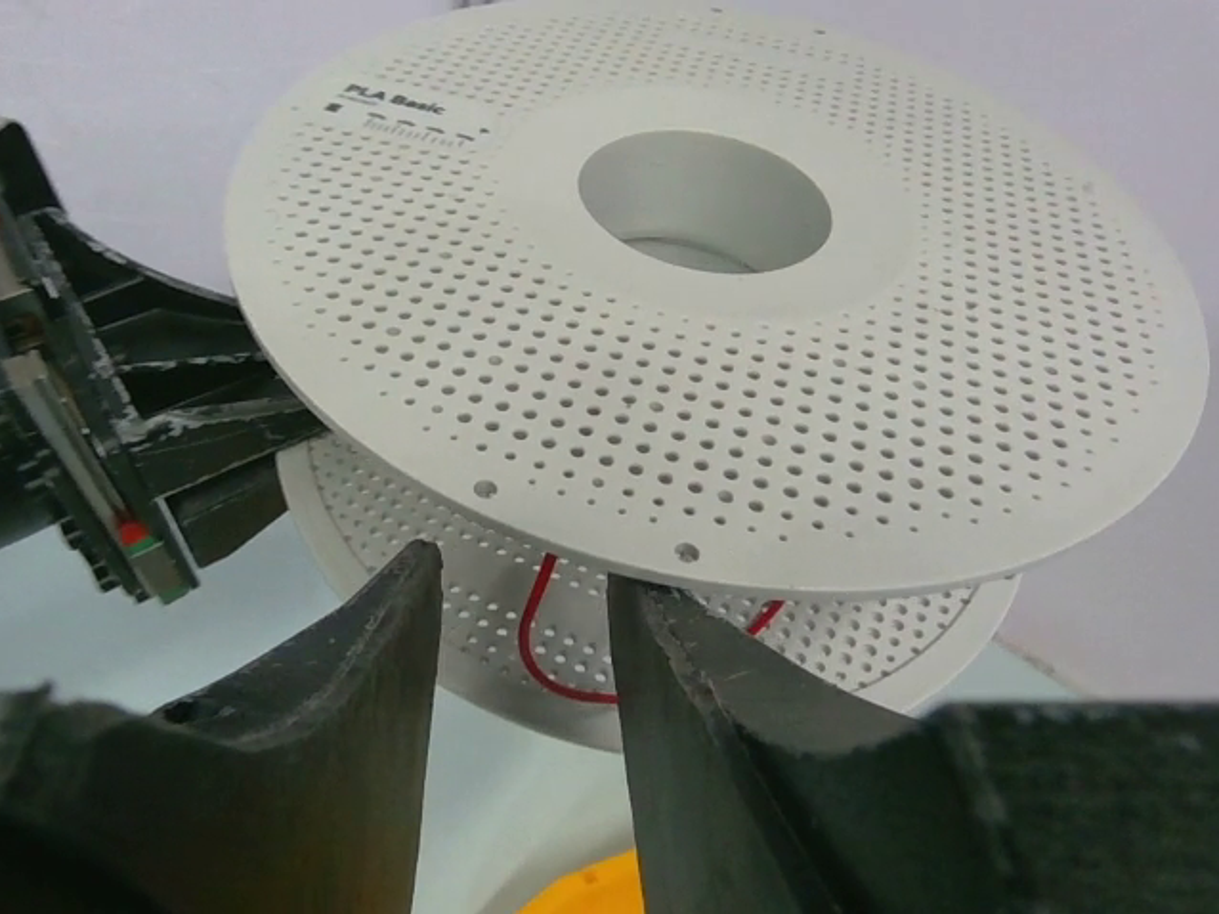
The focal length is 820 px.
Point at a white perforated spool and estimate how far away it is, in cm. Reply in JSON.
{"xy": [860, 421], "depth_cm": 13.6}
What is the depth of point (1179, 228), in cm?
52.3
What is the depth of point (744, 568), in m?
0.117
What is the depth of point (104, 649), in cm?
50.1
